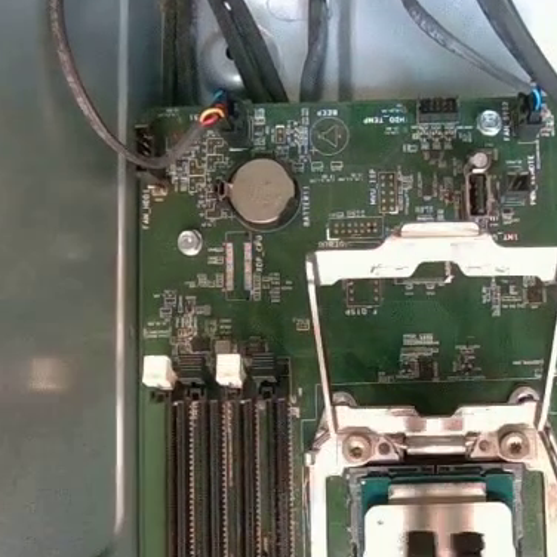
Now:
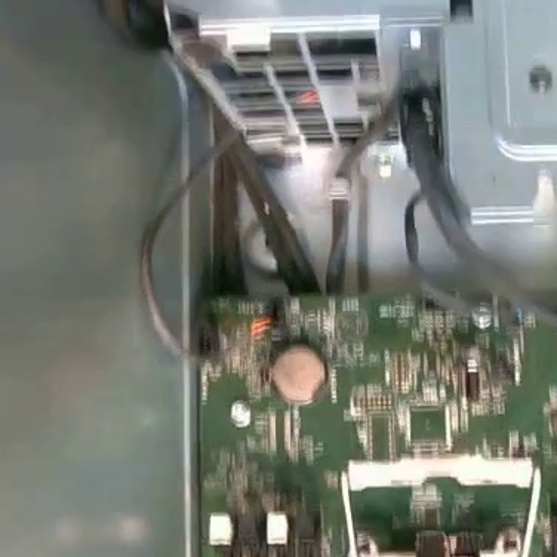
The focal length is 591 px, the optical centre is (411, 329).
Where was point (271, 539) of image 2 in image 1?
[222, 379]
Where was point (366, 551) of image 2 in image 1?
[345, 407]
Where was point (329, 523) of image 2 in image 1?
[299, 378]
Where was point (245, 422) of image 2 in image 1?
[194, 252]
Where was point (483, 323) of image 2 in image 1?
[490, 133]
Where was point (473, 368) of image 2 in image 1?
[479, 175]
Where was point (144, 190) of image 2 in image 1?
out of view
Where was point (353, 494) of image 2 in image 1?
[328, 335]
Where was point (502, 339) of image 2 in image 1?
[514, 150]
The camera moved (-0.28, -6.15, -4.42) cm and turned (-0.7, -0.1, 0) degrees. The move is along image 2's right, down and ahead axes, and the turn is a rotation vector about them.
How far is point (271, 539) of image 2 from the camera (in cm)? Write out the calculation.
In image 1: (222, 379)
Lens distortion: small
With the camera's turn undone = (222, 379) rotated by (0.7, 0.1, 0) degrees = (223, 372)
Shift in y = 372 - 539 = -167 px
Pixels from centre = 372 - 329 = 43 px
Depth = (focal length * move down - pixels from centre * move ahead) / shift = (591 * (-6.15) - 43 * (-4.42)) / (-167) = (-3634.65 - (-190.06)) / (-167) = -3444.59 / (-167) = 20.6 cm
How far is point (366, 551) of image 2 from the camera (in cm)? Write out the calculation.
In image 1: (345, 407)
Lens distortion: small
With the camera's turn undone = (345, 407) rotated by (0.7, 0.1, 0) degrees = (346, 400)
Shift in y = 400 - 551 = -151 px
Pixels from centre = 400 - 329 = 71 px
Depth = (focal length * move down - pixels from centre * move ahead) / shift = (591 * (-6.15) - 71 * (-4.42)) / (-151) = (-3634.65 - (-313.82)) / (-151) = -3320.83 / (-151) = 22.0 cm
